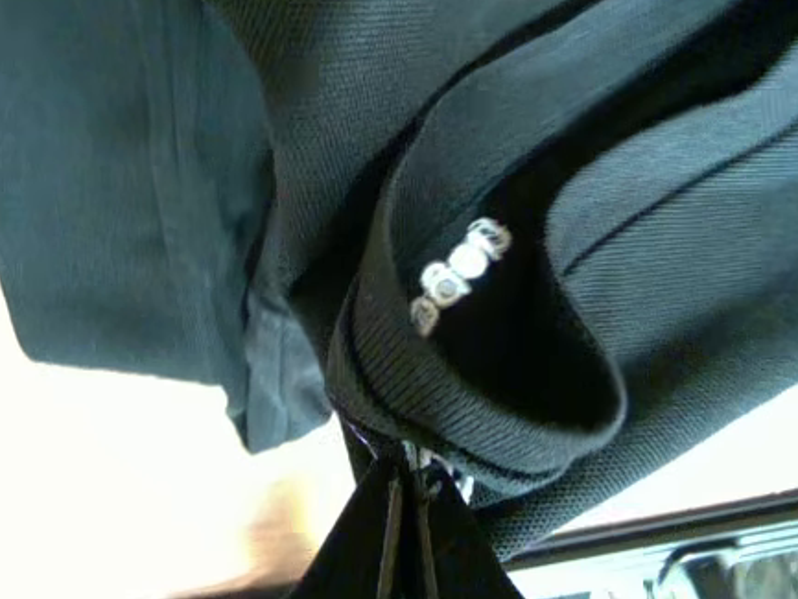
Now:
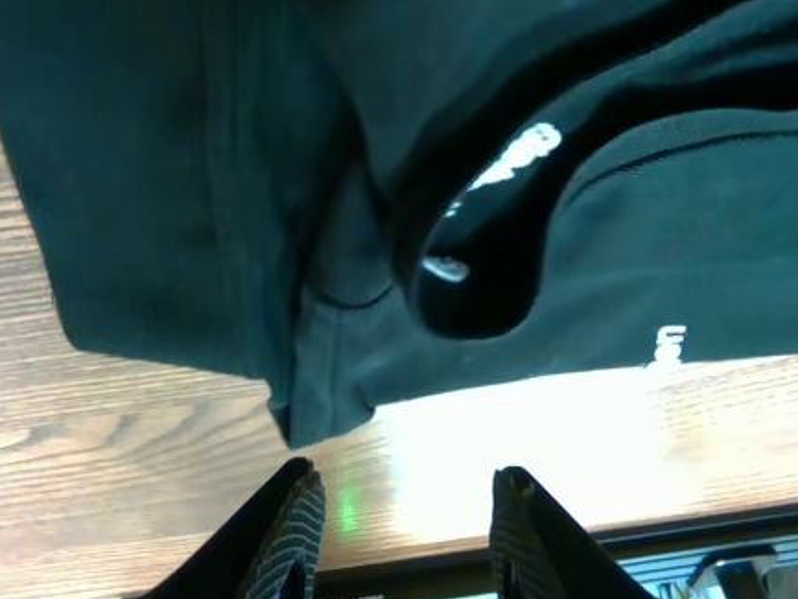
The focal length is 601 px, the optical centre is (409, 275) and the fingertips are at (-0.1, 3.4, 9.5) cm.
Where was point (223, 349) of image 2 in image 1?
[178, 355]
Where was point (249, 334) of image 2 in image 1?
[203, 340]
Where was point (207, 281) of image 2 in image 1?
[158, 289]
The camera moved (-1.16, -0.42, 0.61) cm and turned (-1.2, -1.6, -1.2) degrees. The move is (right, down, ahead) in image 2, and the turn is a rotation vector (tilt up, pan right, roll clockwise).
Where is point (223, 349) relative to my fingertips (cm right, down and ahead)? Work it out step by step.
In image 1: (178, 355)
Lens distortion: small
Without the rotation = (178, 355) rotated by (1.2, 1.6, 1.2) degrees = (196, 337)
Shift in x = 196 − 223 = -27 px
Pixels from centre = 196 − 409 = -213 px
Depth = (focal length × move right − pixels from centre × move ahead) / shift = (601 × (-1.16) − (-213) × 0.61) / (-27) = (-697.16 − (-129.93)) / (-27) = -567.23 / (-27) = 21.0 cm
Right of the camera = (x − centre x) × depth / focal length = (223 − 409) × 21.0 / 601 = -6.5 cm
Down from the camera = (y − centre y) × depth / focal length = (349 − 275) × 21.0 / 601 = 2.6 cm
Offset = (right, down, depth) − fingertips = (-6.5, 2.6, 21.0) − (-0.1, 3.4, 9.5) = (-6.4, -0.8, 11.5) cm
Between the fingers? no
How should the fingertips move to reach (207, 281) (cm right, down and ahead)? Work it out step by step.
In image 1: (158, 289)
Lens distortion: small
Without the rotation = (158, 289) rotated by (1.2, 1.6, 1.2) degrees = (177, 271)
Shift in x = 177 − 207 = -30 px
Pixels from centre = 177 − 409 = -232 px
Depth = (focal length × move right − pixels from centre × move ahead) / shift = (601 × (-1.16) − (-232) × 0.61) / (-30) = (-697.16 − (-141.52)) / (-30) = -555.64 / (-30) = 18.5 cm
Right of the camera = (x − centre x) × depth / focal length = (207 − 409) × 18.5 / 601 = -6.2 cm
Down from the camera = (y − centre y) × depth / focal length = (281 − 275) × 18.5 / 601 = 0.2 cm
Offset = (right, down, depth) − fingertips = (-6.2, 0.2, 18.5) − (-0.1, 3.4, 9.5) = (-6.1, -3.2, 9.0) cm
Between the fingers? no
